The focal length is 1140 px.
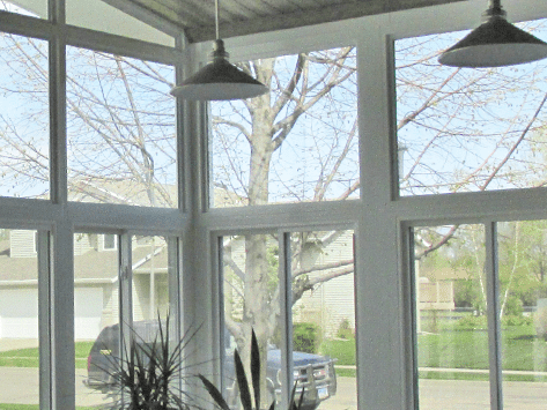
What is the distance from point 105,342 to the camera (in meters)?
6.45

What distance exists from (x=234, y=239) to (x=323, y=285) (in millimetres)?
676

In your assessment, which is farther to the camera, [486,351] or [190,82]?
[486,351]

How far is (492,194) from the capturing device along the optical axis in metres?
6.22

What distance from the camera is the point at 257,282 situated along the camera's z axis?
6959mm

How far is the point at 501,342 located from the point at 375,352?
651mm

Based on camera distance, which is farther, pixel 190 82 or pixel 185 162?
pixel 185 162

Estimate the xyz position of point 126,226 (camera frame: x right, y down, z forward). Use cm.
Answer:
(-84, 12, 659)

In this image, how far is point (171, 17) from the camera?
6.99m

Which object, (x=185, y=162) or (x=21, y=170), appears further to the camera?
(x=185, y=162)

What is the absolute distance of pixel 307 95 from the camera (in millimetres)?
6803

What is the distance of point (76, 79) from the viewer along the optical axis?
6440 millimetres

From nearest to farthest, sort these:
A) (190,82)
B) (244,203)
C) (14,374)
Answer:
(190,82), (14,374), (244,203)

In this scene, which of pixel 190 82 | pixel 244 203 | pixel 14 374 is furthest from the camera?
pixel 244 203

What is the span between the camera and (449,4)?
250 inches

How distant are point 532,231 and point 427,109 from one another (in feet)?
2.83

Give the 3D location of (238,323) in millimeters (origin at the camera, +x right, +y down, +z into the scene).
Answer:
(-210, 721, 6971)

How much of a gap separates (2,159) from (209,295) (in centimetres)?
173

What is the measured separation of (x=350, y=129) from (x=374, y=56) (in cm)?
42

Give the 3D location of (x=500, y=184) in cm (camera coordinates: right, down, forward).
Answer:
(114, -10, 623)

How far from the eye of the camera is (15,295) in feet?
19.4

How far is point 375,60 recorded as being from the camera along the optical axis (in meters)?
6.54

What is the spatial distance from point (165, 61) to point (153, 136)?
1.57 ft
